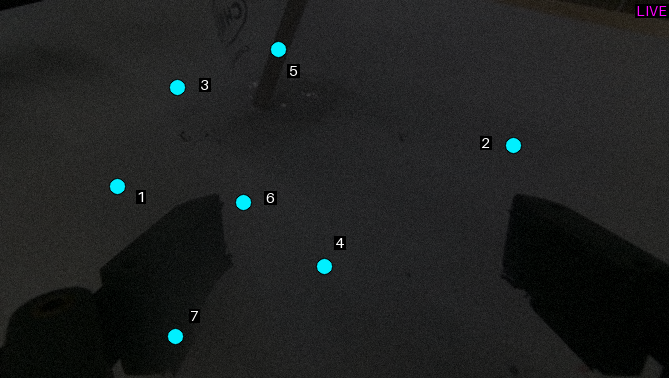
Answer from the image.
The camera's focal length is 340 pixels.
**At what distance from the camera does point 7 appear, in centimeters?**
about 7.0cm

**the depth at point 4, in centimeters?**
about 14.3cm

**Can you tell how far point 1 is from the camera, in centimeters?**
about 18.1cm

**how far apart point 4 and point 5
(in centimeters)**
about 12.5cm

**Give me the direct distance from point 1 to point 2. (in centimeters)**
about 21.5cm

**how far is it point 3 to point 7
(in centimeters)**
about 22.1cm

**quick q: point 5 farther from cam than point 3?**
no

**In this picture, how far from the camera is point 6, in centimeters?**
about 16.9cm

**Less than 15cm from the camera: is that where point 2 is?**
no

